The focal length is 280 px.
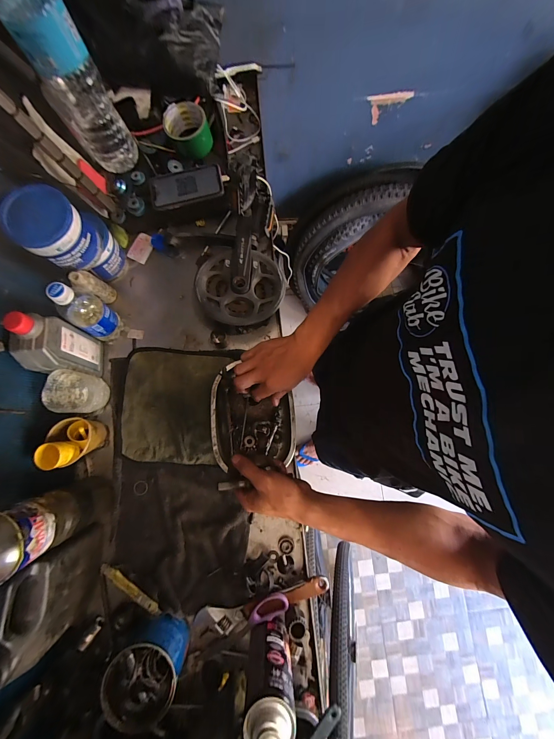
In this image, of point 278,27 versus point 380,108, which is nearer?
point 278,27

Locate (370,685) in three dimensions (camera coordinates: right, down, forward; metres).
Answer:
(0.402, 1.354, 1.189)

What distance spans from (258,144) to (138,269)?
1.386 feet

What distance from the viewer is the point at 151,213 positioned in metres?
0.586

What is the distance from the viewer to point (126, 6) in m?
0.511

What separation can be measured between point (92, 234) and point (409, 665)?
193.4 centimetres

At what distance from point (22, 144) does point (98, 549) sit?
2.161 ft

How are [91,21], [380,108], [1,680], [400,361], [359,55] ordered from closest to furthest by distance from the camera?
[400,361], [1,680], [91,21], [359,55], [380,108]

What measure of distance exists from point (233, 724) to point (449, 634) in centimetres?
137.6

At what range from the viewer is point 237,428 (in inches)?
20.93

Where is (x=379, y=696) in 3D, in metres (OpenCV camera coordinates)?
(0.448, 1.426, 1.210)

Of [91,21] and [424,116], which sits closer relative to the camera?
[91,21]

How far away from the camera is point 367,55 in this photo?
65.8 centimetres

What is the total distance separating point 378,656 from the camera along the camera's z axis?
121.3 centimetres

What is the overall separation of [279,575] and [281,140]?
1154 millimetres

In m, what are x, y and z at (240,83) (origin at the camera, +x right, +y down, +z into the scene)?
(-0.090, -0.710, 0.687)

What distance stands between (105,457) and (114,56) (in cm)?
77.7

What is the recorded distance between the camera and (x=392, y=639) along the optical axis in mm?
1230

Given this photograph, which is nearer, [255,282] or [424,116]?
[255,282]

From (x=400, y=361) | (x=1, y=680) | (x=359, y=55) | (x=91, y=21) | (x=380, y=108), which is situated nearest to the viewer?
(x=400, y=361)

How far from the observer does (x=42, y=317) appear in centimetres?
42.5

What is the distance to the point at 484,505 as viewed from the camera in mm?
208

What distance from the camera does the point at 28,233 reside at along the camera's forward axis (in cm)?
42.3
